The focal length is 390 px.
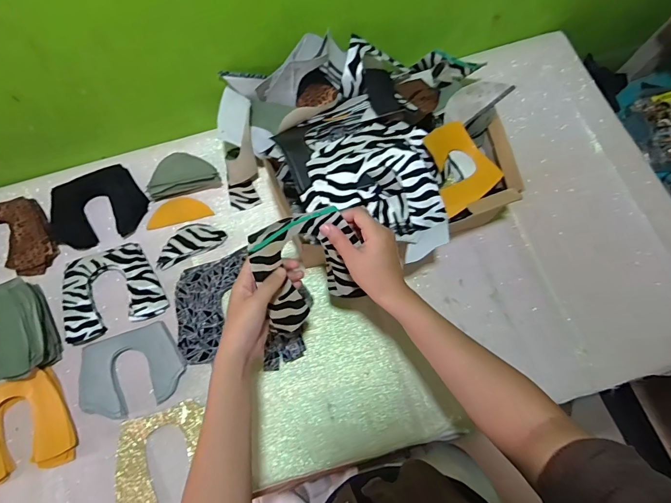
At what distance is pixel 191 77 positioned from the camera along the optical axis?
1.910ft

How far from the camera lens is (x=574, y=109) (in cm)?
72.1

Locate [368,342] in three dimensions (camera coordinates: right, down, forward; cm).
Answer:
(4.7, 13.9, 60.1)

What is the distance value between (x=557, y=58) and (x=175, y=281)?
2.567ft

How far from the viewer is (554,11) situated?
759 mm

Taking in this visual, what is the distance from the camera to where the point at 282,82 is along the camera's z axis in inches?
23.04

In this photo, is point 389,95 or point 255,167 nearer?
point 389,95

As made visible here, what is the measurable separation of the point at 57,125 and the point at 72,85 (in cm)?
9.0

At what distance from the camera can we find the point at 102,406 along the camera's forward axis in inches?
21.20

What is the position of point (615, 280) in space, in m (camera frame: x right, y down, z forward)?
(0.428, 0.046, 0.653)

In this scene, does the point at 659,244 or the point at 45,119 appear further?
the point at 659,244

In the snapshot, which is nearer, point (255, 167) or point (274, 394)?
point (274, 394)

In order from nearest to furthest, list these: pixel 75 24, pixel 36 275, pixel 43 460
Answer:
1. pixel 75 24
2. pixel 43 460
3. pixel 36 275

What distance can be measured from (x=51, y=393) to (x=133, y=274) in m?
0.208

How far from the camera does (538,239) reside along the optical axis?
0.663m

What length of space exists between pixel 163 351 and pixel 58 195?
1.097 ft

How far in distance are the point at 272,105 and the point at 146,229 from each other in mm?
299

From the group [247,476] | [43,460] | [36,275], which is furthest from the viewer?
[36,275]

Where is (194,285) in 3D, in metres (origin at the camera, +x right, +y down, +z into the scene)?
(-0.221, 0.053, 0.582)

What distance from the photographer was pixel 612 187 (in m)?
0.677

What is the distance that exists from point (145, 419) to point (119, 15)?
54.2cm

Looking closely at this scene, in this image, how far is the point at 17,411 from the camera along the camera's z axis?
0.532 m

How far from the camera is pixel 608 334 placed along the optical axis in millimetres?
632
